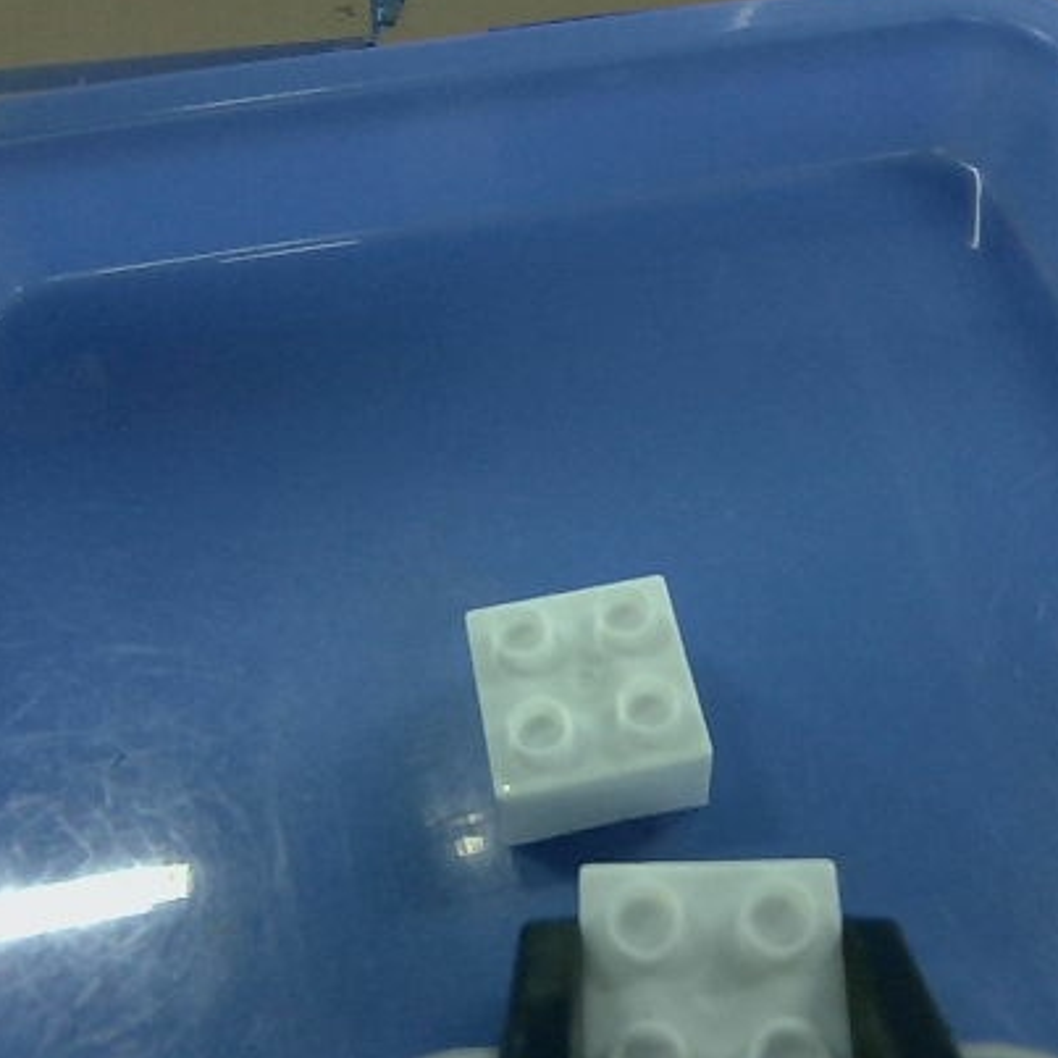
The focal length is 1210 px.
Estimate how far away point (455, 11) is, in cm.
31.4
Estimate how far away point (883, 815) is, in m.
0.190
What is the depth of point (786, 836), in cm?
18.8
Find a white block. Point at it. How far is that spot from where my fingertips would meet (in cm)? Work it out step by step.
Where the fingertips would meet: pixel (712, 1004), depth ≈ 16.0 cm
White block: pixel (594, 725), depth ≈ 17.6 cm
Ahead = object depth - fingertip depth = 17.6 - 16.0 = 1.6 cm
Right of the fingertips ≈ -1.6 cm
Down from the fingertips ≈ -3.4 cm
Total distance = sqrt(ahead^2 + right^2 + down^2) = sqrt(1.6^2 + (-1.6)^2 + (-3.4)^2) = 4.1 cm
